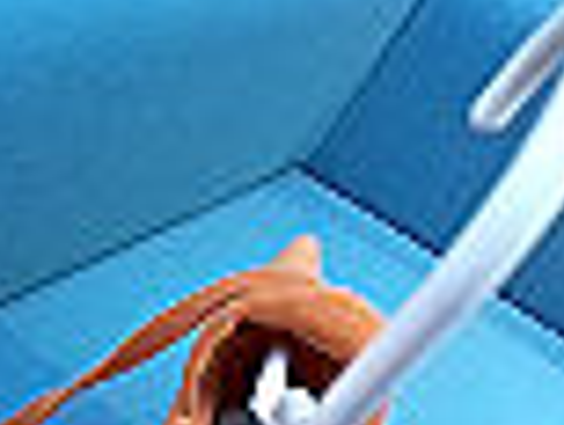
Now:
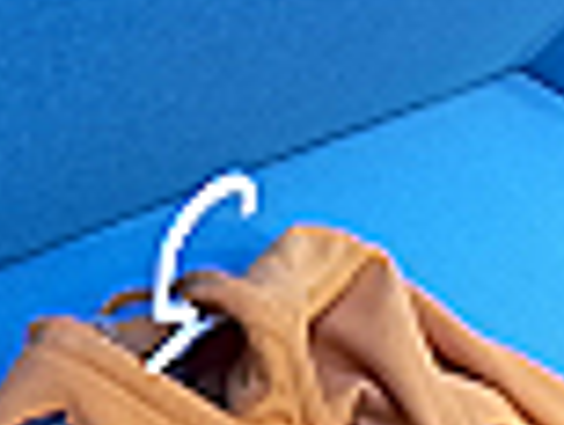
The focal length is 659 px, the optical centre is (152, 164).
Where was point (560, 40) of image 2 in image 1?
[327, 139]
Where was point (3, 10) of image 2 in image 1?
out of view
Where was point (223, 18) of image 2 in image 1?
out of view
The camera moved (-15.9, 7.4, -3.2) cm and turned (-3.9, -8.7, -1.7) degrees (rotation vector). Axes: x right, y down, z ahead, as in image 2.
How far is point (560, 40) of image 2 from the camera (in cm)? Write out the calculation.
Match in image 1: (327, 139)
Lens distortion: small
Corrected for the turn = (327, 139) rotated by (3.9, 8.7, 1.7) degrees = (442, 98)
Disparity in x = 442 − 560 = -118 px
Pixels from centre = 442 − 152 = 290 px
Depth = (focal length × move right − pixels from centre × move ahead) / disparity = (659 × (-15.9) − 290 × (-3.2)) / (-118) = (-10478.1 − (-928)) / (-118) = -9550.1 / (-118) = 80.9 cm
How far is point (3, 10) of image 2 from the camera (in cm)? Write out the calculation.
Match in image 1: out of view, so can't triangulate
Depth by eye ≈ 29.6 cm
